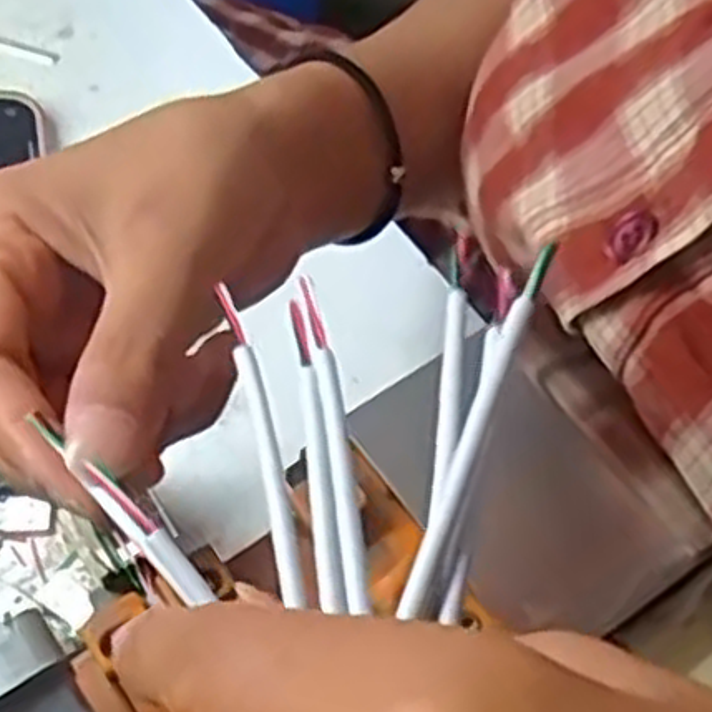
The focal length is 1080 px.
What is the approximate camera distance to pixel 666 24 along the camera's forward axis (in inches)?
9.61

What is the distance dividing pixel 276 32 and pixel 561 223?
0.43m

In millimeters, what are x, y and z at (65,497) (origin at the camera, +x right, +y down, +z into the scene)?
(-55, 27, 199)

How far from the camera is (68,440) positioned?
0.20m

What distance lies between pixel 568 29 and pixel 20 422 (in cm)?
16.3

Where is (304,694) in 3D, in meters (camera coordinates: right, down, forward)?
(-0.007, 0.040, 0.133)

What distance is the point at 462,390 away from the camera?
19.1cm

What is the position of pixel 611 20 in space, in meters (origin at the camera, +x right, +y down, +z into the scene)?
(0.058, -0.078, 0.260)

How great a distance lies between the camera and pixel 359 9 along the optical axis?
4.151 feet

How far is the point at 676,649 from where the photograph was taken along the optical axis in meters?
0.23

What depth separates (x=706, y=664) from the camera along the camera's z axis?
0.760 feet

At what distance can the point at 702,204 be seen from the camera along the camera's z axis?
0.688 ft

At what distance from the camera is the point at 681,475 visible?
0.773 ft

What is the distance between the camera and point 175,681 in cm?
15.0
